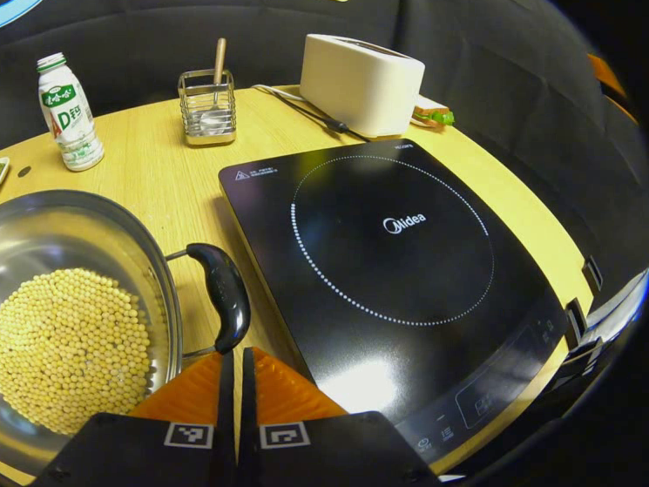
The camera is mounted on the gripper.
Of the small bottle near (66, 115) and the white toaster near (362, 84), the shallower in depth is the small bottle.
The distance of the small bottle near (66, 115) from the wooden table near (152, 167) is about 15.1 cm.
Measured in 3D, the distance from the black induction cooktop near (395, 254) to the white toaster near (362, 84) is 29.1 cm.
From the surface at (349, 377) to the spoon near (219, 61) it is 46.2 cm.
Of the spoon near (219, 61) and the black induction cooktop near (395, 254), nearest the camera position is the black induction cooktop.
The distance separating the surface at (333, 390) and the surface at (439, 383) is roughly 7.6 cm.
